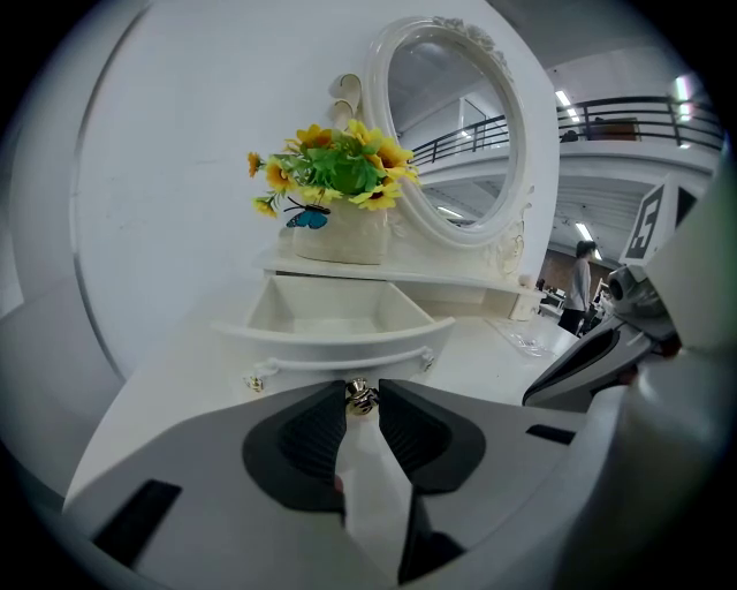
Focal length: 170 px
Work out how far point (287,266) is from point (352,285). Measure in centimetres. Roughly is fine. Tell me briefly.
Answer: The actual distance between point (287,266) and point (352,285) is close to 7 centimetres.
Camera distance of point (479,297)? Measure in centimetres. Roughly is fine. Tell me briefly.
Answer: Relative to the camera, point (479,297) sits at a depth of 46 centimetres.
Any idea how far point (384,281) is from point (308,296)? Measure in centimetres. Roughly is fine. Tell me briefly.
Answer: A string stretched from point (384,281) to point (308,296) would measure 9 centimetres.
How far is it from point (515,258) over to point (479,297)? Measure in centimetres. Roughly is fine. Tell me briefly.
Answer: A string stretched from point (515,258) to point (479,297) would measure 19 centimetres.
Is point (384,281) or is point (420,395) the farther one from the camera? Tell me briefly.
Answer: In this photo, of point (384,281) and point (420,395), the more distant one is point (384,281).
